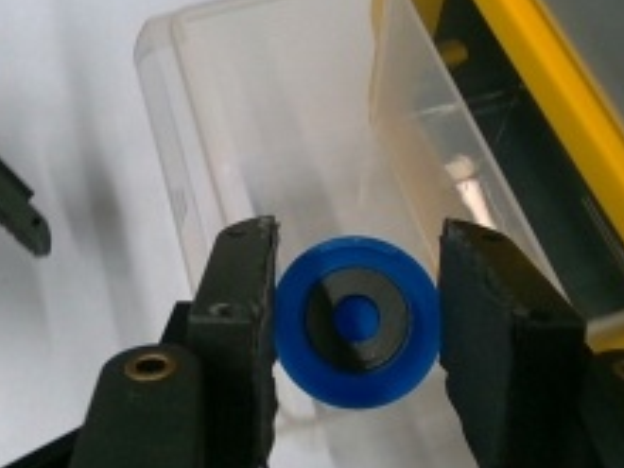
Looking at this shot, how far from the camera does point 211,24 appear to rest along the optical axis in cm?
18.0

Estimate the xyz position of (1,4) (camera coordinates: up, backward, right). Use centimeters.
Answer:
(11.7, -30.7, -15.9)

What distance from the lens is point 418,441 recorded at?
0.22 metres

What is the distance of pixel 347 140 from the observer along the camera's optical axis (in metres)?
0.27

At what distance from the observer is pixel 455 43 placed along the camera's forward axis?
0.755 feet

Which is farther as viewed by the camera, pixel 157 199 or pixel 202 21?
pixel 157 199

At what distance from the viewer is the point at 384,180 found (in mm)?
267

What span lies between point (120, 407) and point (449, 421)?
7.37 inches

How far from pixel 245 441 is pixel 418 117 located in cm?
14.9

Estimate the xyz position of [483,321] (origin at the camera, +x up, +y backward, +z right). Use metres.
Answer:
(-0.011, -0.078, 0.021)

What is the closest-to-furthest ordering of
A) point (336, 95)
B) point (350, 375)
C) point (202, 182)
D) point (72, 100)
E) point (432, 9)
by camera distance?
point (350, 375) < point (202, 182) < point (432, 9) < point (336, 95) < point (72, 100)

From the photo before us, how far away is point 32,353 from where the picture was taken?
0.24 meters

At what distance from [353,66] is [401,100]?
0.086 feet

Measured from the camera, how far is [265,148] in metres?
0.26

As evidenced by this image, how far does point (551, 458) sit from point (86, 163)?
242 mm

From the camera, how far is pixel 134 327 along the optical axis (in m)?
0.24

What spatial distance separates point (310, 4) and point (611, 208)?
0.10 meters

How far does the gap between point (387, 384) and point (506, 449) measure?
1.9 cm

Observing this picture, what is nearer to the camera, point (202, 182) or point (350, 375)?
point (350, 375)

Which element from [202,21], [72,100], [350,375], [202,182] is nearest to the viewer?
[350,375]

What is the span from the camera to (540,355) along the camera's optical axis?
0.07 metres

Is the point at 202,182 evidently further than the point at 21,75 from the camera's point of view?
No

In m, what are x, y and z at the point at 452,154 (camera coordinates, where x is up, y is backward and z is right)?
(0.023, -0.182, 0.041)
